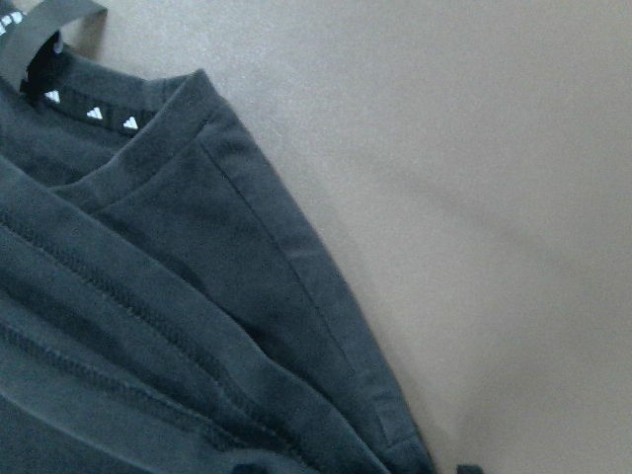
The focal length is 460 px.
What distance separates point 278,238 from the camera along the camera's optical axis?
0.540 feet

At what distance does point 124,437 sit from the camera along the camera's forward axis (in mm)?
160

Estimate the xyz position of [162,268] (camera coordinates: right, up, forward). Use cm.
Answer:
(-5.8, -1.2, 17.0)

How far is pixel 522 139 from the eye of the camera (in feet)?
0.53

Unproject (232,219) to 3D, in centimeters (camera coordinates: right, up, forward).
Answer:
(-3.1, 0.6, 16.8)

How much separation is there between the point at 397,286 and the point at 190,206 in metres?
0.08

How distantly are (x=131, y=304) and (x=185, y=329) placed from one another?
0.02 meters

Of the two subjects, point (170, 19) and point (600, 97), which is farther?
point (170, 19)

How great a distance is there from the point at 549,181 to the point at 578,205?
0.01 metres

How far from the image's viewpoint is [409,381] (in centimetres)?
15.7

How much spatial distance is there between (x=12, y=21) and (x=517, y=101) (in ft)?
0.68

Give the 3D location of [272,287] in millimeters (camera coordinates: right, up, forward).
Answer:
(-16, -19, 163)

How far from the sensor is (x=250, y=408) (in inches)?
6.23

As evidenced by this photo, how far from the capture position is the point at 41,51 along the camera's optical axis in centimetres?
19.1

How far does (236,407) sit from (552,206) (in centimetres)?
12.9

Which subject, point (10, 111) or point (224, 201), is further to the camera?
point (10, 111)

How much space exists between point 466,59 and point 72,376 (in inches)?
7.35

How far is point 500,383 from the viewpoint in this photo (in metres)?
0.15

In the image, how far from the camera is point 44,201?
18.2cm

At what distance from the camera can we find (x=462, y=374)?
15.4cm

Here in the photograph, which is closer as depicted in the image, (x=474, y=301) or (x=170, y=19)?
(x=474, y=301)
